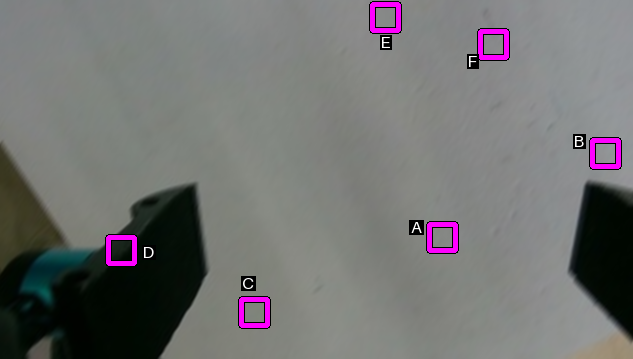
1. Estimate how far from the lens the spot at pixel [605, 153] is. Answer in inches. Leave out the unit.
7.7
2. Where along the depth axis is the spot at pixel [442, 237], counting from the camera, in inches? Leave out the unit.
8.1
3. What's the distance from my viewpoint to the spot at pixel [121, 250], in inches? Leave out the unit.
2.8
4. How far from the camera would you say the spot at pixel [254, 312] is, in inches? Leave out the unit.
8.5
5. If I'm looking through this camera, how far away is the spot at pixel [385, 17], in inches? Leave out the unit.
7.5
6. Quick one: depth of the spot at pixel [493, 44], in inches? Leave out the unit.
7.5
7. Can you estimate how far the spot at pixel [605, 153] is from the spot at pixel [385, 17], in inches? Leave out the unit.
5.1
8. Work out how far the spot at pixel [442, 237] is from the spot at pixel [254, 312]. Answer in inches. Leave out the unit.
4.1
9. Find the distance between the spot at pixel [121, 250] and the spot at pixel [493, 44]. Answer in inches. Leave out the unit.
7.3
